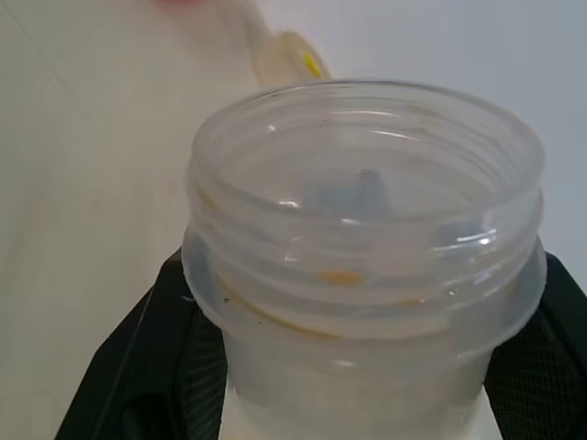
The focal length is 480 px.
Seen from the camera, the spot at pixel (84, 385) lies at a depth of 61mm.
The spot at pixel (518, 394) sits 71mm from the camera.
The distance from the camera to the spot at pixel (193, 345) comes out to 63mm.
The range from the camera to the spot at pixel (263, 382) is 72mm.
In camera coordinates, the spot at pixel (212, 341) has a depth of 69mm.
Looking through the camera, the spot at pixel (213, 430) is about 73mm away.
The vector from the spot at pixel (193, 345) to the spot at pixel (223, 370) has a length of 13mm.
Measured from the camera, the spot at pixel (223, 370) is 74mm away.
